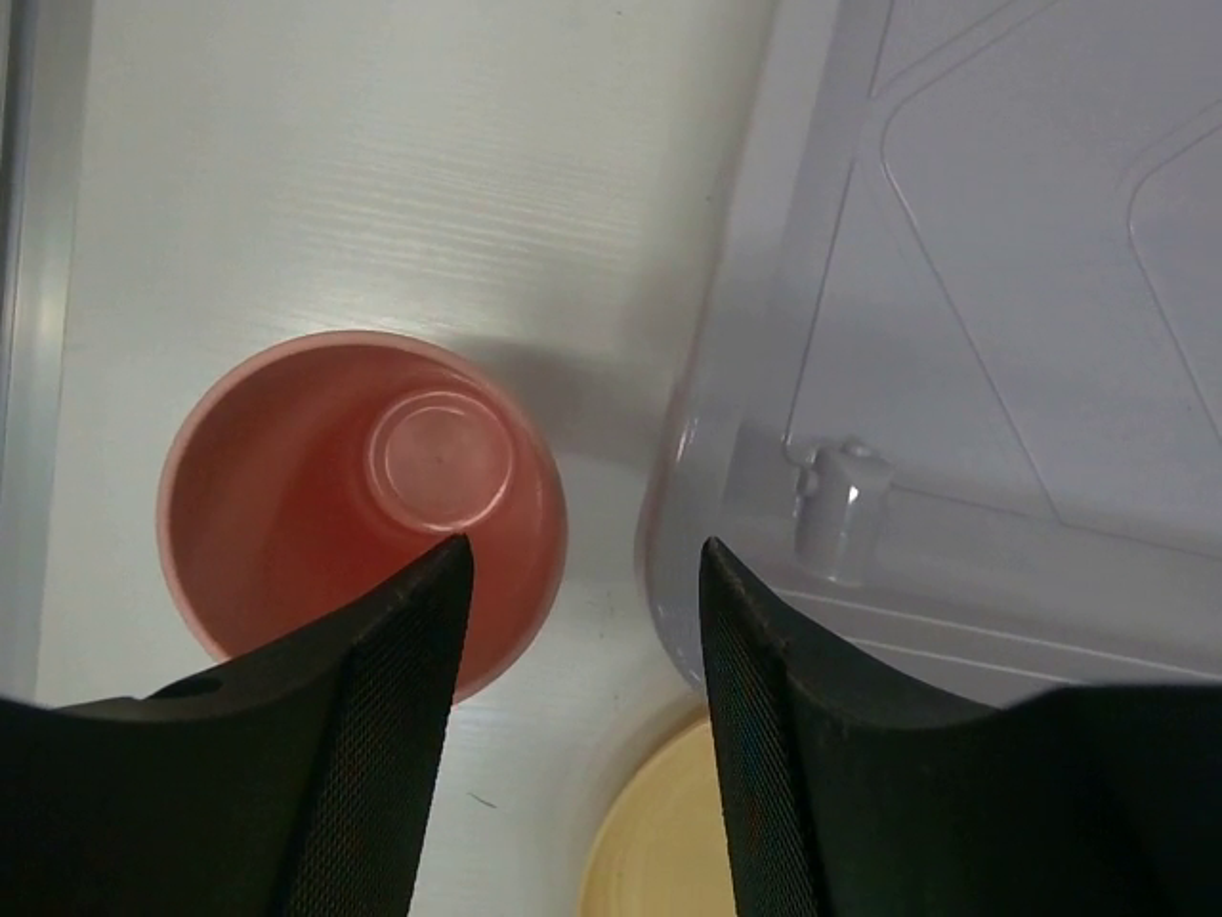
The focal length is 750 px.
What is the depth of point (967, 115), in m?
0.287
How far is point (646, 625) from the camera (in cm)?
30.3
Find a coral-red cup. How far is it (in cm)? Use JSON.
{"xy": [350, 447], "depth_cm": 26.7}
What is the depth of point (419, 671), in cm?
11.2
